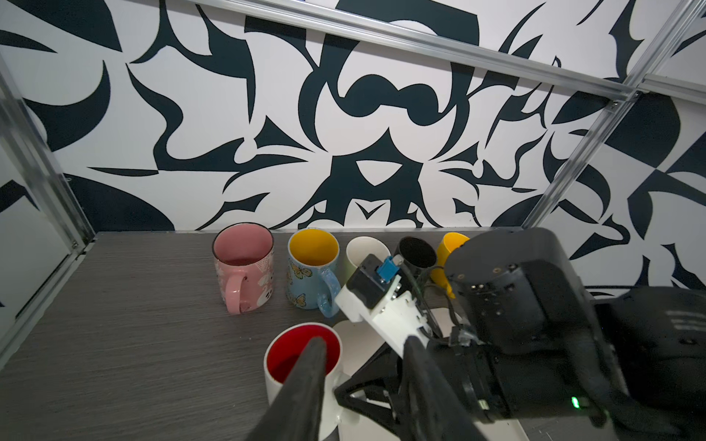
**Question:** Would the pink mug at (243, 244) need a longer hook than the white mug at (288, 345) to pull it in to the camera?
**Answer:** yes

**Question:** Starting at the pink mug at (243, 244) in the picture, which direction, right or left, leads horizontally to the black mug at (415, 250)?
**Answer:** right

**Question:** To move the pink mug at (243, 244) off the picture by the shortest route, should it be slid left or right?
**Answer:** left

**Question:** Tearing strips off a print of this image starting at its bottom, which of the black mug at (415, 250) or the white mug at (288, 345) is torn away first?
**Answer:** the white mug

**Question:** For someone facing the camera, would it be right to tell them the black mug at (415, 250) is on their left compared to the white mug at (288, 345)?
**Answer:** yes

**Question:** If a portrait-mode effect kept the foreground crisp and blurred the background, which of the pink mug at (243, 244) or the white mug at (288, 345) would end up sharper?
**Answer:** the white mug

